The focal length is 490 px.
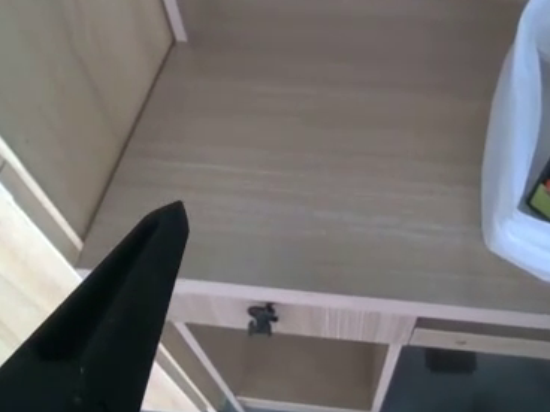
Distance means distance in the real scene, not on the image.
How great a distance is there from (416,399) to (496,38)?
0.733 m

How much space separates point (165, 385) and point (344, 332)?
399 millimetres

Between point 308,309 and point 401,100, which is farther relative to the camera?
point 401,100

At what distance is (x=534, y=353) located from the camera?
0.492 meters

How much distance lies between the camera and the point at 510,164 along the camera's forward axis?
364 mm

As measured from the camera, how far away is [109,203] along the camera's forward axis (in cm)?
48.6

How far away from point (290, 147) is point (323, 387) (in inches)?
22.70

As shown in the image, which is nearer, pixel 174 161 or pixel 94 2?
pixel 94 2

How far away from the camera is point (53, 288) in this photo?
51.5 centimetres

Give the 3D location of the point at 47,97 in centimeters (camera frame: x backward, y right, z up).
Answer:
(-40.7, -17.4, 8.2)

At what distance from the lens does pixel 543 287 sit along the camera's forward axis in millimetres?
396

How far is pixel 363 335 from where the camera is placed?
1.690 ft

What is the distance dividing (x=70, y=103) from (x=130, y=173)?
0.091 meters

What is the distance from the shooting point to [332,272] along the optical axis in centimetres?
42.3

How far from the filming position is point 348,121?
1.738ft

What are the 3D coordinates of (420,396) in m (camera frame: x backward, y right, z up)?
(-1.001, 0.304, -0.401)

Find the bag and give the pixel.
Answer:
(523, 181)
